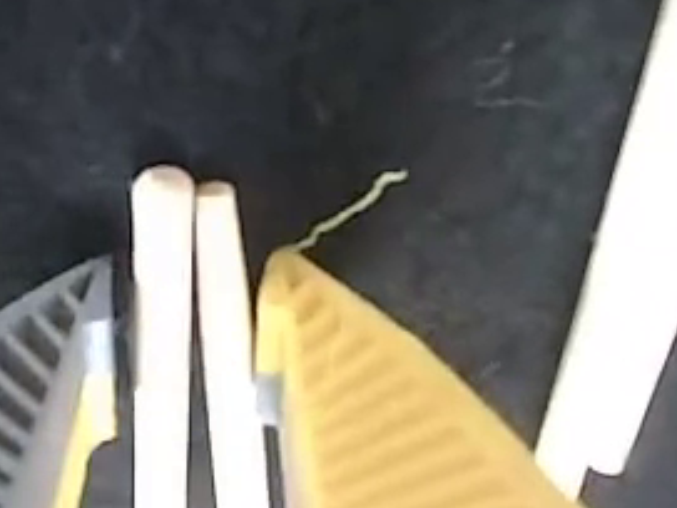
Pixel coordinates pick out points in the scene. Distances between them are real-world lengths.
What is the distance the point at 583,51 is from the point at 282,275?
0.037 meters

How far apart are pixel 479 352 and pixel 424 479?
3.7 centimetres

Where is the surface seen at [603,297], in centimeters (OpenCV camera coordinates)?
(2.9, 0.4, 13.1)

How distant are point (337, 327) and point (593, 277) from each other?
1.27 inches

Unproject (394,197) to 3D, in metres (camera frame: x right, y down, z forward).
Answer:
(0.006, -0.006, 0.118)

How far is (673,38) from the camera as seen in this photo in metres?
0.114

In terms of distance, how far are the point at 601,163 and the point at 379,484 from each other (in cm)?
4.4

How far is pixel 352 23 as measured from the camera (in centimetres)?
10.6

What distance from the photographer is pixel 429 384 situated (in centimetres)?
10.7

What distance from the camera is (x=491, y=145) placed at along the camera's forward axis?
117mm

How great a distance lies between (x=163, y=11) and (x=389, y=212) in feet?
0.109

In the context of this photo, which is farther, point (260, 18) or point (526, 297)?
point (526, 297)

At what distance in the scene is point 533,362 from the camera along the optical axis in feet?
0.443

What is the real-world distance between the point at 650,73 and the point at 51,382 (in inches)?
2.57

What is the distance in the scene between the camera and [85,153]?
108 millimetres

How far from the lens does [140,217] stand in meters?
0.112

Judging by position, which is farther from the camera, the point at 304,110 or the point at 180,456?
the point at 180,456

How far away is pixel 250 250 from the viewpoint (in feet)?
0.388

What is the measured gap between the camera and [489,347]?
132 millimetres

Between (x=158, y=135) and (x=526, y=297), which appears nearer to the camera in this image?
(x=158, y=135)

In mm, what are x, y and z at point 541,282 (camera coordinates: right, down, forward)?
(22, 3, 128)
